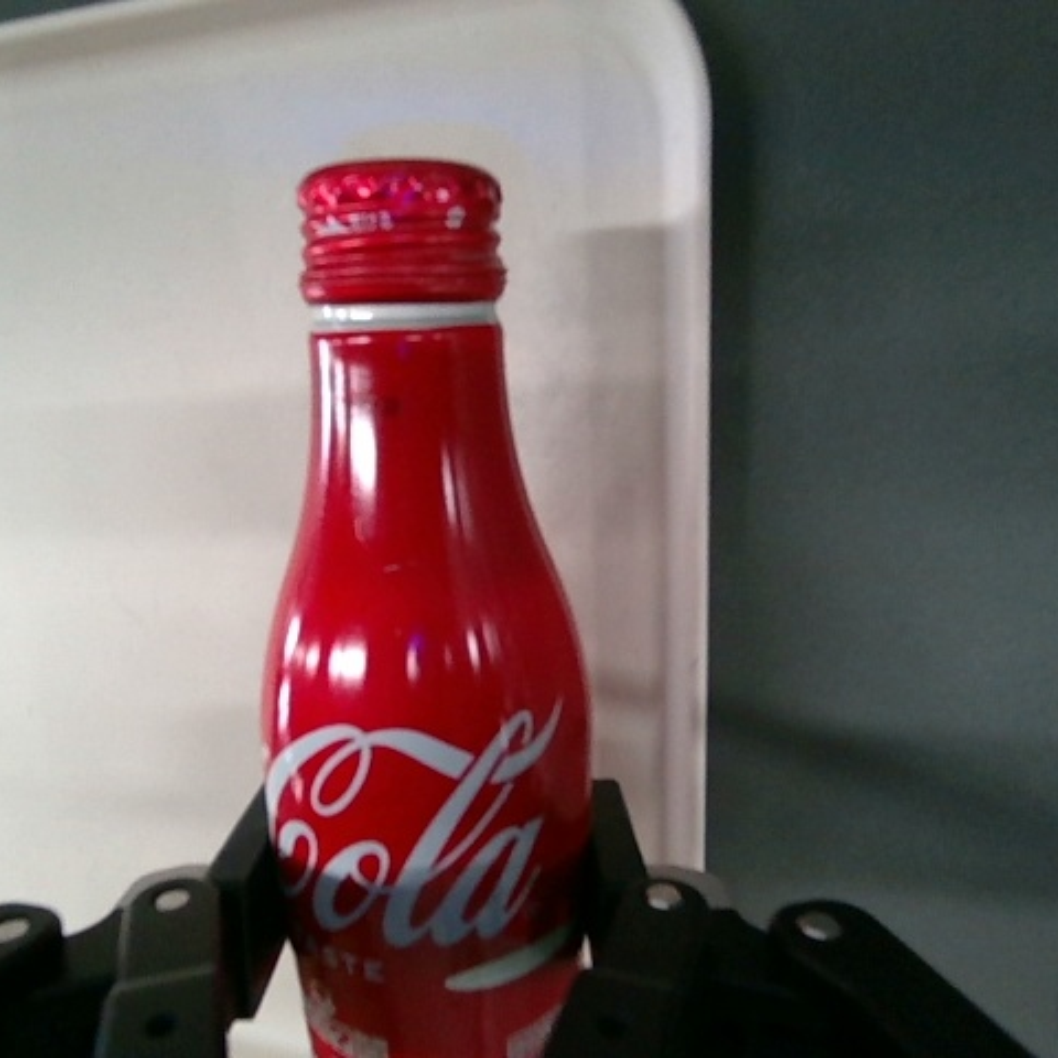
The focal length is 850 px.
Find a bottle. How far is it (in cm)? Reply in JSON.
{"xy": [426, 728], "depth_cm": 11.2}
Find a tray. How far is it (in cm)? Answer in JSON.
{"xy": [40, 320], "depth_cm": 21.1}
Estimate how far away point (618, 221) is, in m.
0.168
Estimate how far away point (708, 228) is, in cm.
16.4
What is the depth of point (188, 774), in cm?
22.9
